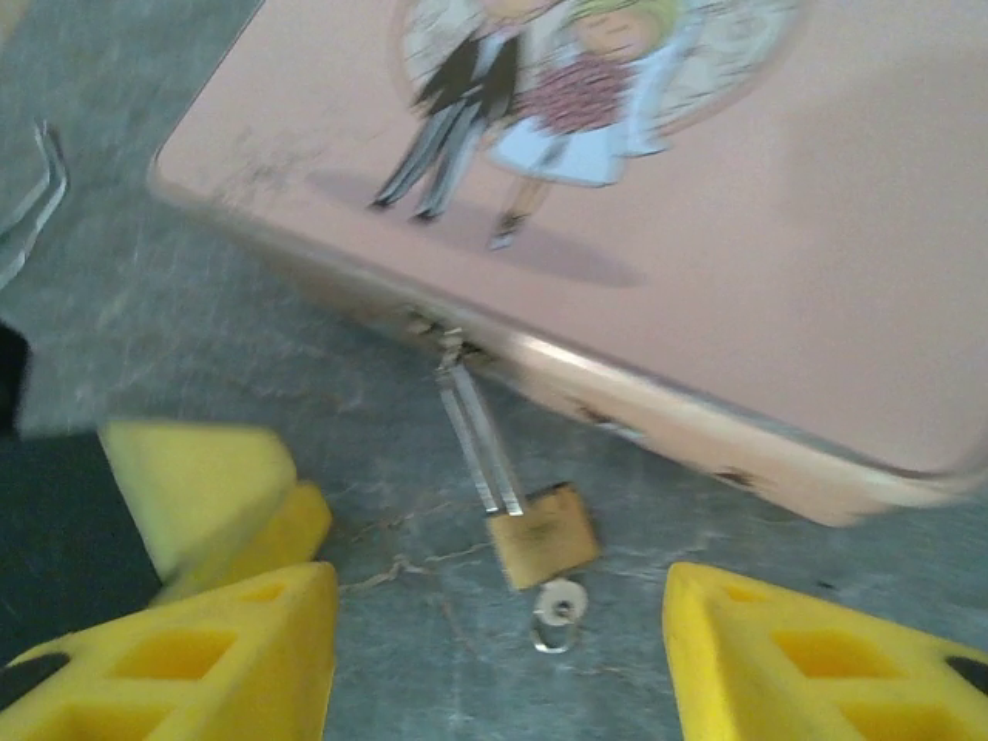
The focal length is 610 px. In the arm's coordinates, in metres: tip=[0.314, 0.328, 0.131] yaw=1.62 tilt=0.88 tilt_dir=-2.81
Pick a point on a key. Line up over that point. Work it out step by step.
Key: at (556, 607)
Where the gripper would land: (612, 601)
Error right in the image ≈ -0.018 m
Error up in the image ≈ -0.001 m
Image right, in the arm's axes = (cos(yaw), sin(yaw)) = (cos(1.62), sin(1.62)) = (-0.049, 0.999)
Image up, in the arm's axes = (-sin(yaw), cos(yaw)) = (-0.999, -0.049)
Move = error right × image right + error up × image up = -0.018 × (-0.049, 0.999) + (-0.001) × (-0.999, -0.049) = (0.002, -0.018) m
New position = tip + move = (0.314, 0.328) + (0.002, -0.018) = (0.316, 0.310) m
Length of the move = √(0.002² + (-0.018)²) = 0.018 m
Lined up to begin with (within 0.02 m)? 0.018 < 0.02, so yes
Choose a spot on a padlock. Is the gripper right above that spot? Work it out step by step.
Padlock: at (541, 534)
Where the gripper would land: (612, 601)
Error right in the image ≈ -0.018 m
Error up in the image ≈ 0.020 m
Image right, in the arm's axes = (cos(yaw), sin(yaw)) = (cos(1.62), sin(1.62)) = (-0.049, 0.999)
Image up, in the arm's axes = (-sin(yaw), cos(yaw)) = (-0.999, -0.049)
Move = error right × image right + error up × image up = -0.018 × (-0.049, 0.999) + 0.020 × (-0.999, -0.049) = (-0.019, -0.019) m
New position = tip + move = (0.314, 0.328) + (-0.019, -0.019) = (0.295, 0.309) m
Length of the move = √((-0.019)² + (-0.019)²) = 0.027 m
Lined up (within 0.02 m)? 0.027 ≥ 0.02, so no
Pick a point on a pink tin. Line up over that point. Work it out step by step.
Pink tin: at (772, 263)
Where the gripper would land: (612, 601)
Error right in the image ≈ 0.051 m
Error up in the image ≈ 0.067 m
Image right, in the arm's axes = (cos(yaw), sin(yaw)) = (cos(1.62), sin(1.62)) = (-0.049, 0.999)
Image up, in the arm's axes = (-sin(yaw), cos(yaw)) = (-0.999, -0.049)
Move = error right × image right + error up × image up = 0.051 × (-0.049, 0.999) + 0.067 × (-0.999, -0.049) = (-0.069, 0.048) m
New position = tip + move = (0.314, 0.328) + (-0.069, 0.048) = (0.245, 0.376) m
Length of the move = √((-0.069)² + 0.048²) = 0.084 m
Lined up to begin with (within 0.02 m)? 0.084 ≥ 0.02, so no
